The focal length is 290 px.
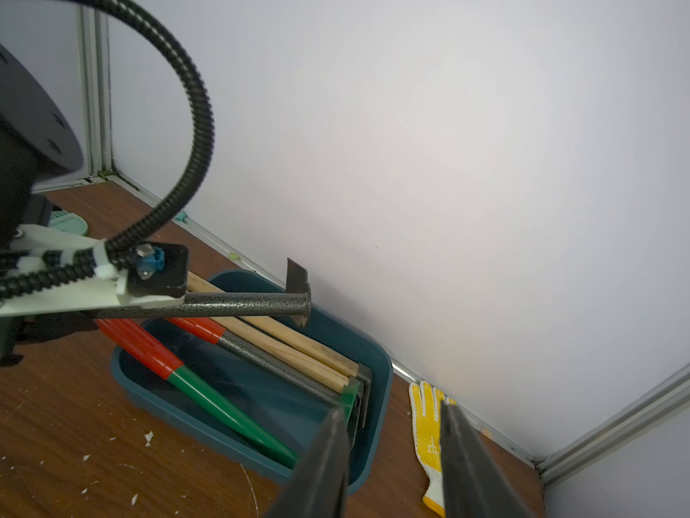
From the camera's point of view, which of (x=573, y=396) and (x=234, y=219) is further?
(x=234, y=219)

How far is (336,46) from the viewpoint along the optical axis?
457 mm

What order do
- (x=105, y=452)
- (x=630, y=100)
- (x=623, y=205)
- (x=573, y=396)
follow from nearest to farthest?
(x=630, y=100), (x=623, y=205), (x=105, y=452), (x=573, y=396)

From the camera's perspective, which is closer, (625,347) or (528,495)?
(625,347)

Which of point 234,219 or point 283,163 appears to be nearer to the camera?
point 283,163

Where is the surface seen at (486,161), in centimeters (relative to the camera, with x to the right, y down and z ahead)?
(21.5, -13.8, 41.3)

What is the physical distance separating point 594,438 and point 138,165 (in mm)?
1099

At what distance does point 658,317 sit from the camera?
36.8 cm

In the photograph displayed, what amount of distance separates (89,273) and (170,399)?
13.23 inches

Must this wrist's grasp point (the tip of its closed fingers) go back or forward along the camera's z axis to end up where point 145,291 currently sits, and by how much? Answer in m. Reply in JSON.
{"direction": "forward", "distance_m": 0.121}

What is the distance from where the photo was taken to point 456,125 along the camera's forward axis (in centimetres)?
41.6

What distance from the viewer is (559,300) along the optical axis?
42.5 cm

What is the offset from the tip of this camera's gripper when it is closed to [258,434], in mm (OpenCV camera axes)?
(-131, 169, 318)

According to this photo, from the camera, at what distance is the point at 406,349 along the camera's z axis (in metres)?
0.595

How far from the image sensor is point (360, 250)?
0.564 meters

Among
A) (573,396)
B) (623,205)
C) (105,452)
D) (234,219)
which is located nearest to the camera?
(623,205)

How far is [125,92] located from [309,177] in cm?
45.3

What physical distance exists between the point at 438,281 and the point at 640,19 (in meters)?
0.408

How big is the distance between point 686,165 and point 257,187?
682mm

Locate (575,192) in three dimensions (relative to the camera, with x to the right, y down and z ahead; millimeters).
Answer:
(331, -89, 373)

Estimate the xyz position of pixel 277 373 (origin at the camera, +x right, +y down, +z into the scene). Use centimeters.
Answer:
(-9.9, 16.5, 46.7)

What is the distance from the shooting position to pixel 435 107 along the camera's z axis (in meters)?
0.421

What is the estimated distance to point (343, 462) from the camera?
0.233 ft

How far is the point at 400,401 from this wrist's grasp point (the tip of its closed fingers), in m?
0.529

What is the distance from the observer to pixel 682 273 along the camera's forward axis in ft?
1.115

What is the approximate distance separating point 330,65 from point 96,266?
0.424 metres

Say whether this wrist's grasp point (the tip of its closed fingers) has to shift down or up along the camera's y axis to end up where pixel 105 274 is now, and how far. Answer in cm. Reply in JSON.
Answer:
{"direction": "up", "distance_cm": 4.4}
